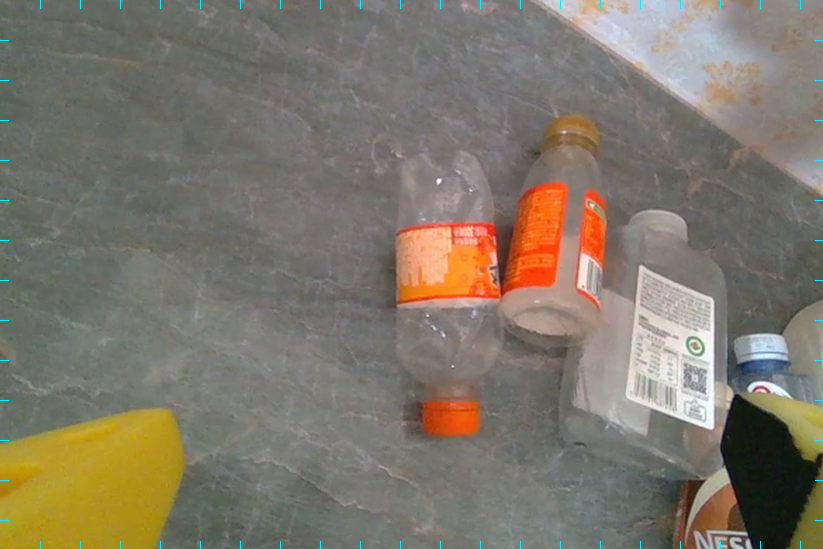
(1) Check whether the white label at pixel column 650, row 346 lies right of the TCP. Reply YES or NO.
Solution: YES.
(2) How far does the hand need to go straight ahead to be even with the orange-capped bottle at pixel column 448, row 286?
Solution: Roughly 17.8cm.
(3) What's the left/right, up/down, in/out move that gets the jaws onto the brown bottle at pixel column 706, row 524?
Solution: 14.3cm to the right; 21.2cm down; 13.3cm forward.
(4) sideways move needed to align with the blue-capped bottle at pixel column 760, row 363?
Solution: 20.6cm to the right.
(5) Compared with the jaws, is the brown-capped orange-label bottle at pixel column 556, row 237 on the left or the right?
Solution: Right.
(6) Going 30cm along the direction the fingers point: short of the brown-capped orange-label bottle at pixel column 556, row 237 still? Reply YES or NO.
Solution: NO.
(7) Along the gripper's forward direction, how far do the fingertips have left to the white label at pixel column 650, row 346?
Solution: Roughly 18.9cm.
